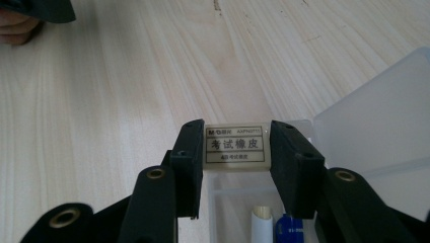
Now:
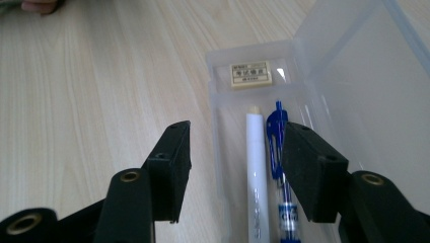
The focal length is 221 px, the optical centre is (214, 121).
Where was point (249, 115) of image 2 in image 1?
[257, 218]
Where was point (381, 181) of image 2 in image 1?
on the gripper
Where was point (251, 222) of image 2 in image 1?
out of view
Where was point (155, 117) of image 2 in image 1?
hidden
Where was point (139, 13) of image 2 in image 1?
[129, 54]
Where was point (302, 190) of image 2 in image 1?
on the gripper
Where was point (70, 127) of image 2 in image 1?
[36, 205]
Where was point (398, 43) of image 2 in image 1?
out of view
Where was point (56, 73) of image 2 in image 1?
[24, 127]
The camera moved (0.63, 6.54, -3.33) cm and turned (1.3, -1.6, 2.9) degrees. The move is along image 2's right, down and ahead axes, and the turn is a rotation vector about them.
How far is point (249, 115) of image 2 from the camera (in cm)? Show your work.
Match in image 1: (257, 218)
Lens distortion: small
With the camera's turn undone = (257, 218) rotated by (-1.3, 1.6, -2.9) degrees = (269, 222)
Shift in y = 222 − 115 = 107 px
Pixels from centre = 222 − 121 = 101 px
Depth = (focal length × move down − pixels from centre × move ahead) ÷ shift = (221 × 6.54 − 101 × (-3.33)) ÷ 107 = (1445.34 − (-336.33)) ÷ 107 = 1781.67 ÷ 107 = 16.7 cm
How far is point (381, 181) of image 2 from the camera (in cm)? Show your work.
Match in image 1: it moves with the camera, so can't triangulate
Depth by eye ≈ 6.4 cm
